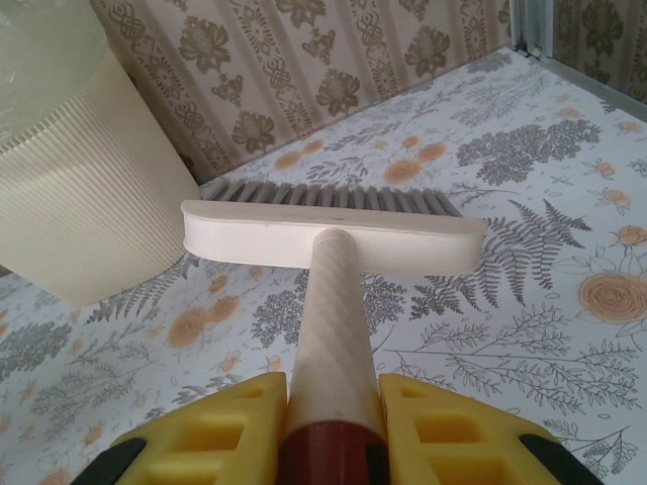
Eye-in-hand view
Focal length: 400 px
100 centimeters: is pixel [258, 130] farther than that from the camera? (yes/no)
No

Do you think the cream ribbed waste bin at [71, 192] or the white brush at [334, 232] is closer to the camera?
The white brush

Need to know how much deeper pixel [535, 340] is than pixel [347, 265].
11.8 centimeters

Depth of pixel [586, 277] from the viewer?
28.0 centimeters

